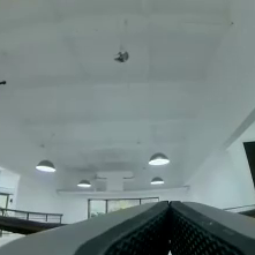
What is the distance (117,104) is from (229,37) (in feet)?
12.705

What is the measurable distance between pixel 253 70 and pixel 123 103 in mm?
4033

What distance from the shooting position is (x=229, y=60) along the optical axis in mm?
3296

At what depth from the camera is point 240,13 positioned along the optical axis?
8.254 ft

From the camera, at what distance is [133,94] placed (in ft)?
17.488

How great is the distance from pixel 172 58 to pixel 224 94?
5.205 ft

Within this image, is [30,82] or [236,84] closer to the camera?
[236,84]

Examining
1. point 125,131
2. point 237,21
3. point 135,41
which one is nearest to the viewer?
point 237,21

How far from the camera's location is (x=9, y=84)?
500.2cm

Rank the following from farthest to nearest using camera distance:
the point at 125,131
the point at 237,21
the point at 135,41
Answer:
the point at 125,131 > the point at 135,41 > the point at 237,21

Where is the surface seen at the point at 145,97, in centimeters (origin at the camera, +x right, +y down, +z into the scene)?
(56.6, -95.0, 543.9)

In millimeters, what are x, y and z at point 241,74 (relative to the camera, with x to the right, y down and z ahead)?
(2225, -1065, 2867)

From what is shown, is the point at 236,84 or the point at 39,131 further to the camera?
the point at 39,131

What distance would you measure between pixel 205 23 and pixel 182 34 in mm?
559

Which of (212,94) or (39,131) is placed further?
(39,131)

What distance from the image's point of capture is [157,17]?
316.8cm

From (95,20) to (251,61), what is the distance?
3.204 m

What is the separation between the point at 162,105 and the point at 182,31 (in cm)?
274.1

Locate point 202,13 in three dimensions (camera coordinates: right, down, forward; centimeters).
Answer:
(144.1, -236.5, 292.3)

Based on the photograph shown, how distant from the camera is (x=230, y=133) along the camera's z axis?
11.844 feet

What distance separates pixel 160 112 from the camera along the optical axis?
6.097 metres

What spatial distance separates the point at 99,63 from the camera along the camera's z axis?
435.2 centimetres

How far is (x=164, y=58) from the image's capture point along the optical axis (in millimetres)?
4083
